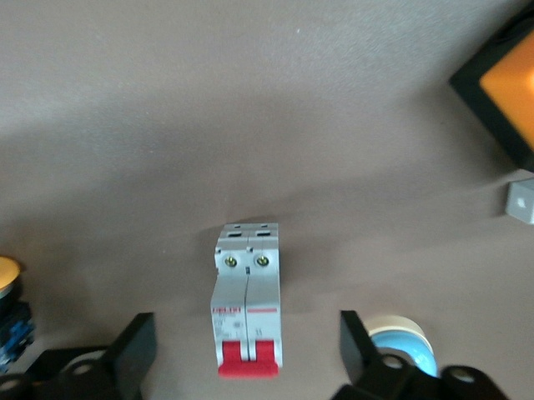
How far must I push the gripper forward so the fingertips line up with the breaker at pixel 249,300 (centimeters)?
1.0

